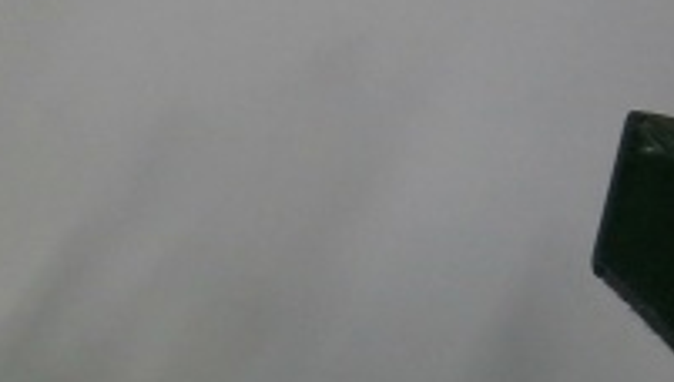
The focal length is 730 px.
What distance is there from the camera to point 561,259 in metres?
0.163

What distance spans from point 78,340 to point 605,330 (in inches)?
4.21

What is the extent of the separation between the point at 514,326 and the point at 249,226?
57mm

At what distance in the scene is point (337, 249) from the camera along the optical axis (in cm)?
15.3

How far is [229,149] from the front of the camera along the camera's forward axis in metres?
0.153

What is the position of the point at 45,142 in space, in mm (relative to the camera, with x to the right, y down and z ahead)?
(-61, -10, 145)

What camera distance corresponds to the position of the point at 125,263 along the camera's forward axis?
14.4 cm

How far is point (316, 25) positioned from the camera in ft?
0.535

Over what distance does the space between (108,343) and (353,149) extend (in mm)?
65

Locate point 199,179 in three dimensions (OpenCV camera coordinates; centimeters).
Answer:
(-2.9, -0.2, 15.0)

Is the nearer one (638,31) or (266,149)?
(266,149)

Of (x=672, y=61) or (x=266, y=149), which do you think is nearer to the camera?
(x=266, y=149)

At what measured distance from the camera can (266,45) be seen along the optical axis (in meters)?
0.160

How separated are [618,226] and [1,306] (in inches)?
4.31

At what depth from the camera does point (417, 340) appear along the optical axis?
15.3 cm

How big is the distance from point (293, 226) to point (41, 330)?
5.5cm

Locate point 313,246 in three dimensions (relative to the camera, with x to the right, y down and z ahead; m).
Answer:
(-0.005, 0.011, 0.153)

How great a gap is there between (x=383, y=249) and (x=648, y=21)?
8.3 cm

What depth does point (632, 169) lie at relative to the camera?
99 millimetres

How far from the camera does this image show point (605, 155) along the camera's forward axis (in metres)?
0.170
